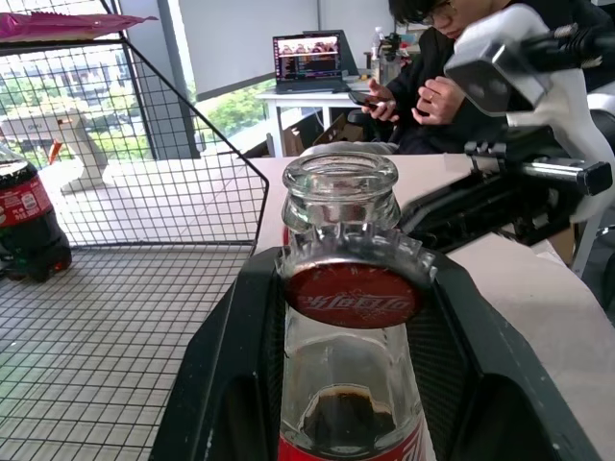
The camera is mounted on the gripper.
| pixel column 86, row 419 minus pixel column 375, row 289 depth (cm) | 14.7 |
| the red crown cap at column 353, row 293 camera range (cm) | 7.4 |
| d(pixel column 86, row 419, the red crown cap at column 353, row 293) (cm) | 22.4 |
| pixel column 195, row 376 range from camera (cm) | 5.9 |
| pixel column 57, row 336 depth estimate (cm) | 27.9 |
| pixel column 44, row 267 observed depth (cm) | 33.6 |
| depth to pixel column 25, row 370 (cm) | 25.3 |
